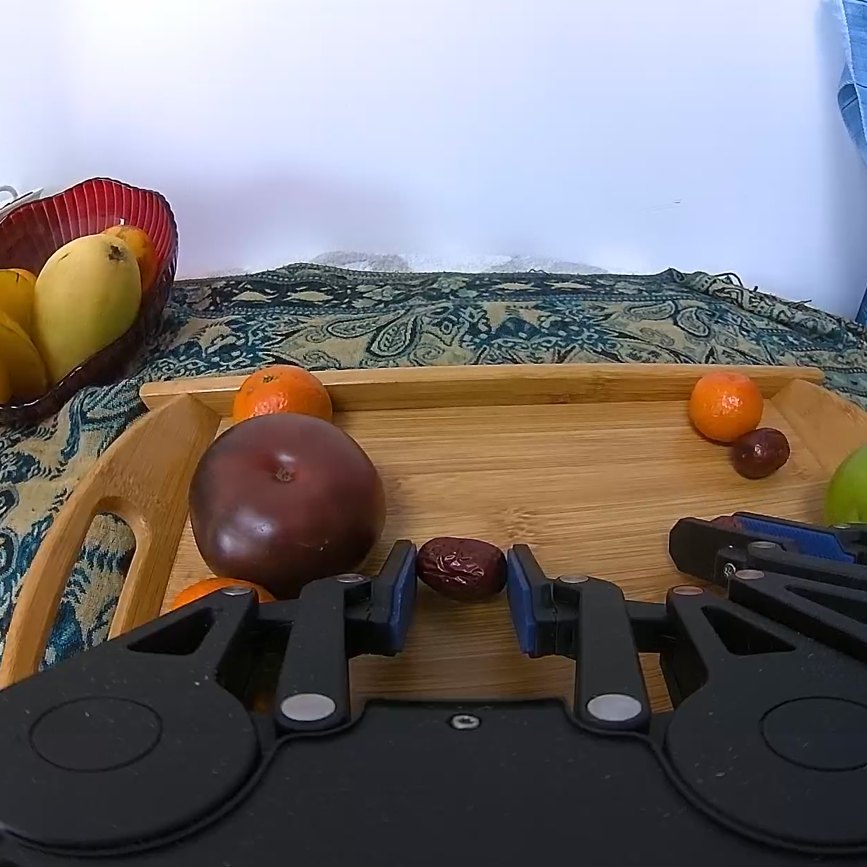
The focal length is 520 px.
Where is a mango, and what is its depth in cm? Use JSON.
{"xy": [87, 290], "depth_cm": 23.6}
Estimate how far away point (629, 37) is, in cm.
37.8
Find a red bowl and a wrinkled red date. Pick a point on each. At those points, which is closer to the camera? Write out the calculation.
Red bowl: at (95, 205), depth ≈ 31.9 cm
Wrinkled red date: at (460, 568), depth ≈ 14.2 cm
Compare the depths: 14.2 < 31.9
Closer: wrinkled red date
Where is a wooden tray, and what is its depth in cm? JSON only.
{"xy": [581, 464], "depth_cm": 21.8}
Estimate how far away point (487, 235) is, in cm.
49.5
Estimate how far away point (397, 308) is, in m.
0.366
